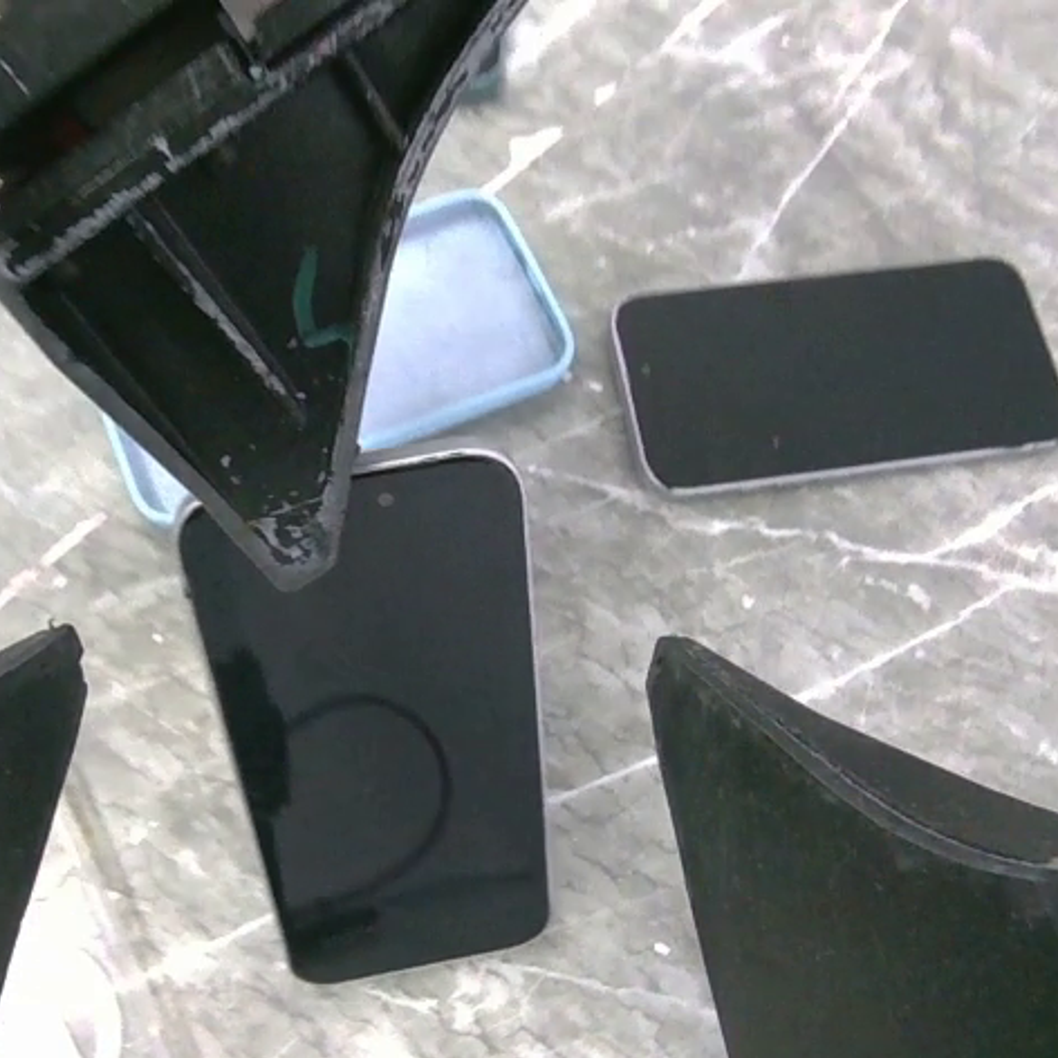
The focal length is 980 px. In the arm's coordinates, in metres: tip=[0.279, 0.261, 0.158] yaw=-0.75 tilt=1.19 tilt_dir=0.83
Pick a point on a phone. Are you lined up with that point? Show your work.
Phone: at (370, 666)
Where the gripper would land if it went straight down: (377, 717)
Gap right in the image ≈ -0.002 m
Gap up in the image ≈ 0.009 m
Image right, in the arm's axes = (cos(yaw), sin(yaw)) = (cos(-0.75), sin(-0.75)) = (0.732, -0.682)
Image up, in the arm's axes = (-sin(yaw), cos(yaw)) = (0.682, 0.732)
Move = gap right * image right + gap up * image up = -0.002 * (0.732, -0.682) + 0.009 * (0.682, 0.732) = (0.005, 0.008) m
Goal = tip + move = (0.279, 0.261) + (0.005, 0.008) = (0.284, 0.269) m
Length of the move = sqrt(0.005^2 + 0.008^2) = 0.009 m
Lined up (within 0.02 m)? 0.009 < 0.02, so yes
